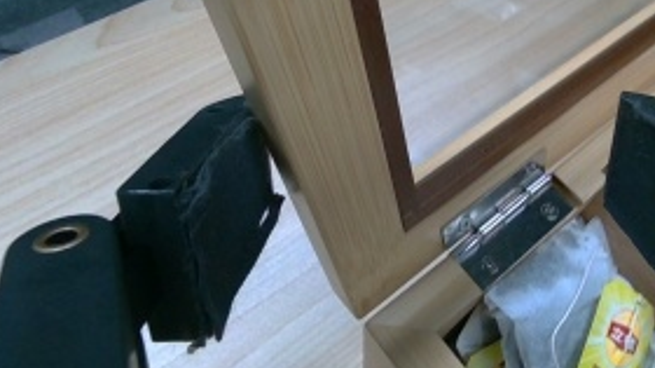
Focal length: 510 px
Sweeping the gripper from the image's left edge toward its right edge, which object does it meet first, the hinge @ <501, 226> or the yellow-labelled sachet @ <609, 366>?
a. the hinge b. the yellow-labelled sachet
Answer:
a.
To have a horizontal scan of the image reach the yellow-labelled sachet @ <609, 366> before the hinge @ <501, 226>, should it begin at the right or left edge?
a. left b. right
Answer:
b.
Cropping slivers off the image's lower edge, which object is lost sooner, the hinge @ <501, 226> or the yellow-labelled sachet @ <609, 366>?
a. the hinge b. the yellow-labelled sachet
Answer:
b.
